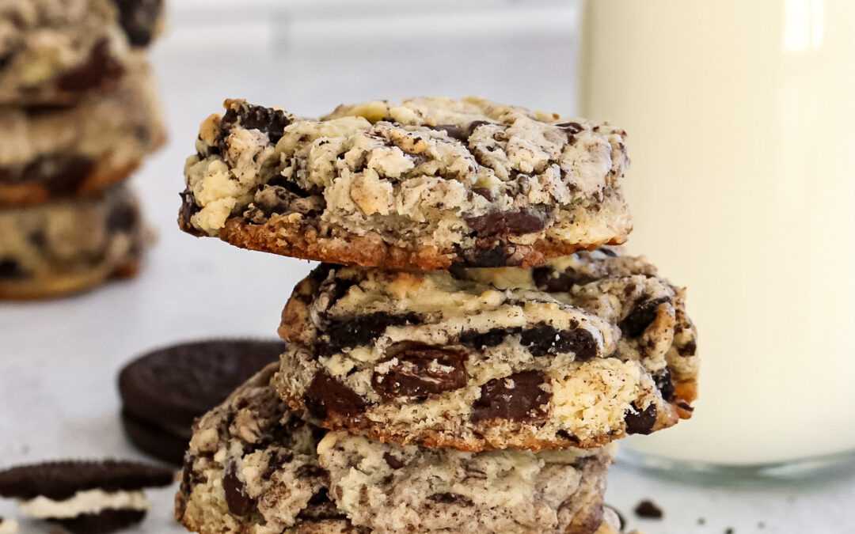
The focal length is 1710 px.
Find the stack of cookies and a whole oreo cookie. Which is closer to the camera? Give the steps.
Stack of cookies: pixel (433, 323), depth ≈ 28.5 cm
Whole oreo cookie: pixel (184, 388), depth ≈ 40.1 cm
Depths: 28.5 < 40.1
Answer: stack of cookies
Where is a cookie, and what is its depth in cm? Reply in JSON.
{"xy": [408, 185], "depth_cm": 27.6}
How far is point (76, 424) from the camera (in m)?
0.427
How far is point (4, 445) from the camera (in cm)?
41.0
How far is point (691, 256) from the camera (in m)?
0.366
